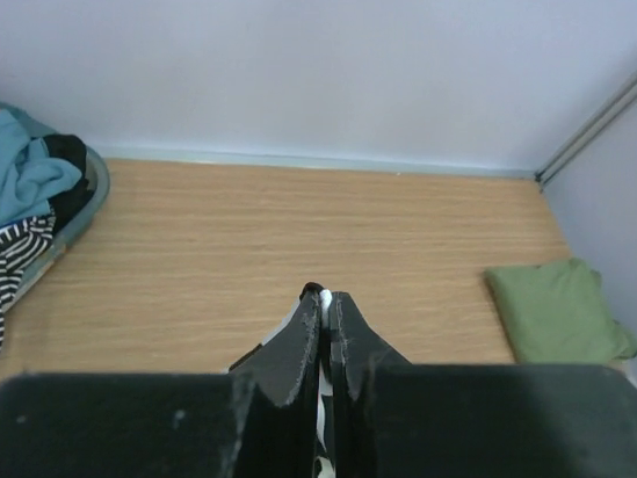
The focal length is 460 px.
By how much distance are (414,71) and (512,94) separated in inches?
8.04

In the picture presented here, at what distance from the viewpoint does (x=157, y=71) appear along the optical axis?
634mm

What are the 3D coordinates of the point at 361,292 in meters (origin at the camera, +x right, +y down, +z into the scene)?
(0.067, 0.084, 0.707)

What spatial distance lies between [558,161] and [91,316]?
924 mm

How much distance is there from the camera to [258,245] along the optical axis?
705mm

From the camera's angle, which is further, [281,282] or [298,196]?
[298,196]

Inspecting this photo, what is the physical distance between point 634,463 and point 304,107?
2.424ft

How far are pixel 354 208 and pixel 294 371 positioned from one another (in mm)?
718

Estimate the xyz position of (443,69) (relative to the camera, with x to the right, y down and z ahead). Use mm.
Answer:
(197, -267, 709)

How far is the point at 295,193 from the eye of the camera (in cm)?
77.7

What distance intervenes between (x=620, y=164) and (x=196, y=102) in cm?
76.8

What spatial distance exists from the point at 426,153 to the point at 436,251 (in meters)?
0.210

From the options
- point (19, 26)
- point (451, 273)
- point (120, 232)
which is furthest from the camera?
point (451, 273)

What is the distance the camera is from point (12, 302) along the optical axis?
1.720ft

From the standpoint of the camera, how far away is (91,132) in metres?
0.709

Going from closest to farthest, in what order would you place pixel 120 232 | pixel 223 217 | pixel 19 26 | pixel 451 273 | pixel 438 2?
pixel 19 26
pixel 438 2
pixel 120 232
pixel 223 217
pixel 451 273

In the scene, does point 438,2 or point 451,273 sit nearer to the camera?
point 438,2

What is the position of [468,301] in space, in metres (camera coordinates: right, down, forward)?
(0.251, 0.104, 0.751)

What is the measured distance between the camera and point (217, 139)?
2.499 feet

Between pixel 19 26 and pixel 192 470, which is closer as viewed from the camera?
pixel 192 470

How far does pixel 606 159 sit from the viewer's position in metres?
0.861

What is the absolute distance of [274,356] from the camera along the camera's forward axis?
90mm

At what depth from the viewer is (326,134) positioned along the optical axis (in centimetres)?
79.1
